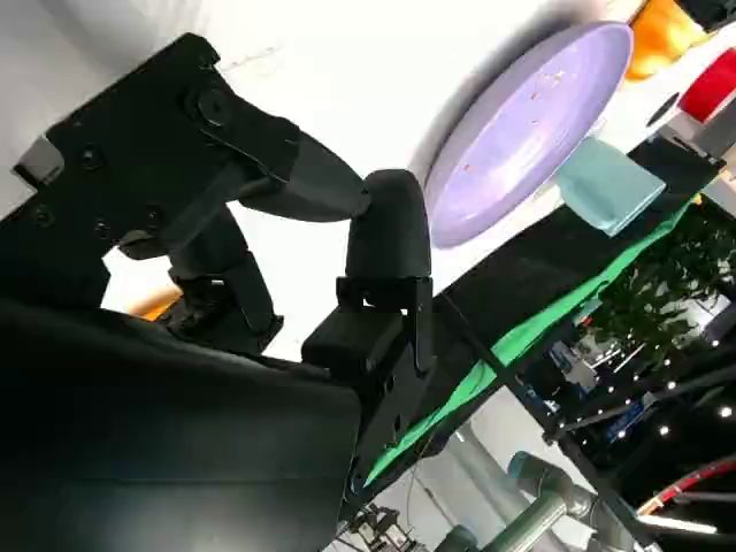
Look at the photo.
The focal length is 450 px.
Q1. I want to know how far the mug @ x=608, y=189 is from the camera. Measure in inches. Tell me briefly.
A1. Relative to the camera, the mug @ x=608, y=189 sits at a depth of 18.7 in.

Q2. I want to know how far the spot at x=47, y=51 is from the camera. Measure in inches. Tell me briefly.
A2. Relative to the camera, the spot at x=47, y=51 sits at a depth of 4.7 in.

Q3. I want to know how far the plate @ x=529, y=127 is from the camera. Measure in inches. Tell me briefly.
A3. Relative to the camera, the plate @ x=529, y=127 sits at a depth of 14.1 in.

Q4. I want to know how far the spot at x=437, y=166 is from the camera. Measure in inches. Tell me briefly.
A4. Relative to the camera, the spot at x=437, y=166 sits at a depth of 11.5 in.

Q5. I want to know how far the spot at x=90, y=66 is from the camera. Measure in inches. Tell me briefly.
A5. Relative to the camera, the spot at x=90, y=66 sits at a depth of 5.0 in.

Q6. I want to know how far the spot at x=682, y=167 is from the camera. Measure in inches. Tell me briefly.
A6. Relative to the camera, the spot at x=682, y=167 sits at a depth of 39.8 in.

